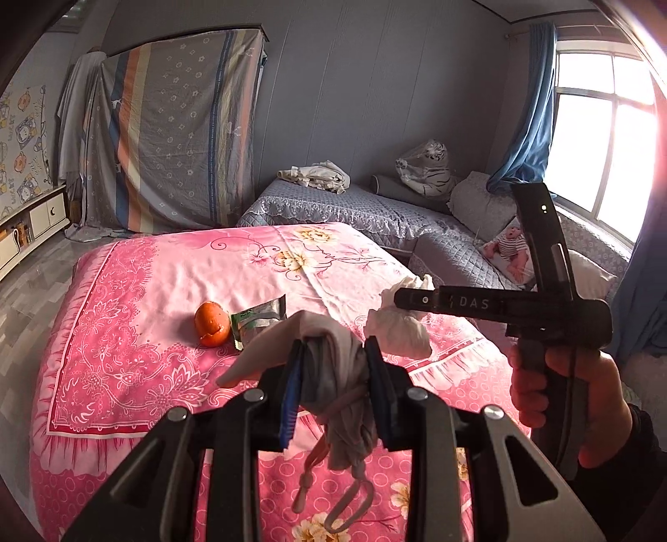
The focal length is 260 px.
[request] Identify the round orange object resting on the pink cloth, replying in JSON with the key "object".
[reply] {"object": "orange fruit"}
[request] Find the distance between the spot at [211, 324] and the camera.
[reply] 29.4cm.
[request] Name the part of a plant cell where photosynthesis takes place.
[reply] the chloroplast
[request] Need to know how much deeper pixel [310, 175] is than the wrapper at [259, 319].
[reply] 135.9cm.
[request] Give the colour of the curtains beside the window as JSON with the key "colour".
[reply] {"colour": "blue"}
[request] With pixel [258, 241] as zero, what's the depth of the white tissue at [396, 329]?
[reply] -34.3cm.
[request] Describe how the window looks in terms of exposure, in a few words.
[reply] overexposed, bright white
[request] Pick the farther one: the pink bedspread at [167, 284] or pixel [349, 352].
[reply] The pink bedspread at [167, 284].
